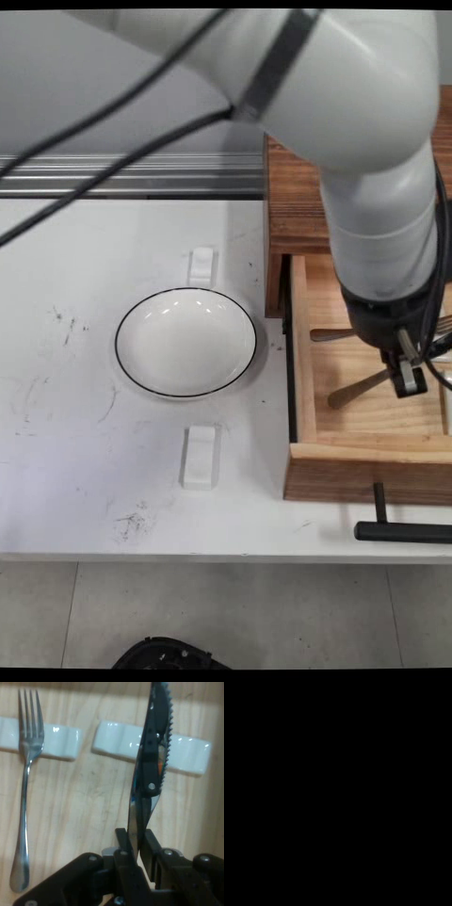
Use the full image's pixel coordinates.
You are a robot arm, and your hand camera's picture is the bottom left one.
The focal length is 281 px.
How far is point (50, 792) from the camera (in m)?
0.305
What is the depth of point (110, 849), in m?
0.152
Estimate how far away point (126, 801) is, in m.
0.291
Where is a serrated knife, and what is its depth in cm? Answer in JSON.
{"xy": [153, 761], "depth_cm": 14.7}
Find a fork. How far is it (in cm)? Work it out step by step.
Position in the image: (24, 799)
Endpoints: (22, 890), (32, 692)
Span in pixels = sqrt((32 - 22)^2 + (890 - 692)^2) = 198 px
Real span ≈ 21.5 cm
Depth = focal length * real span / span in pixels = 281 * 21.5 / 198 = 30.5 cm
